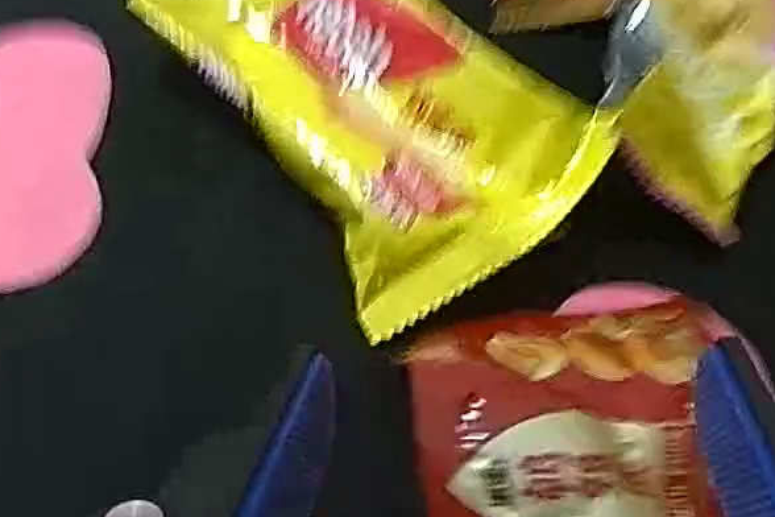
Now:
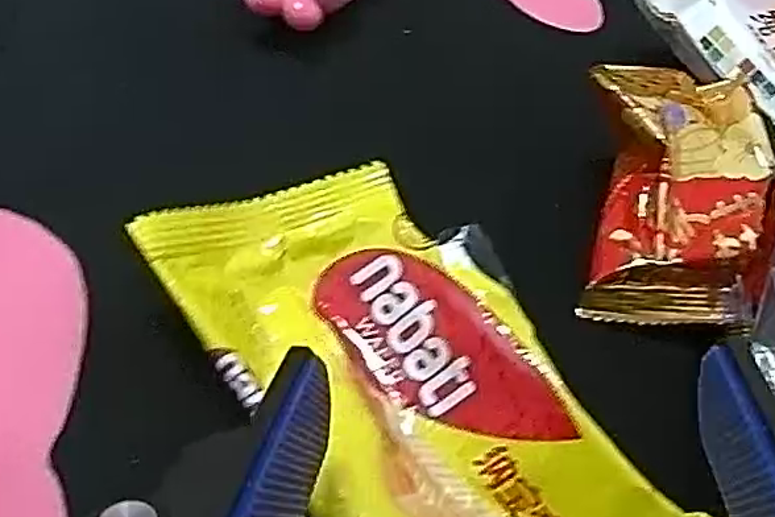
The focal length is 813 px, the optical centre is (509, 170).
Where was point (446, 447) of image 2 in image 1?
[377, 94]
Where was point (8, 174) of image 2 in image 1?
[46, 13]
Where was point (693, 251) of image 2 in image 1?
out of view
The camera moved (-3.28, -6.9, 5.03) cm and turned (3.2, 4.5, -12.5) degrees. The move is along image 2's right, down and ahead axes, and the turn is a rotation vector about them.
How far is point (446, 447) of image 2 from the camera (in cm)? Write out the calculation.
Same point in image 1: (377, 94)
Lens distortion: too large to triangulate
Depth ≈ 14.8 cm
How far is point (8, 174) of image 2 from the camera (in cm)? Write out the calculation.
Same point in image 1: (46, 13)
Lens distortion: too large to triangulate
Depth ≈ 16.0 cm
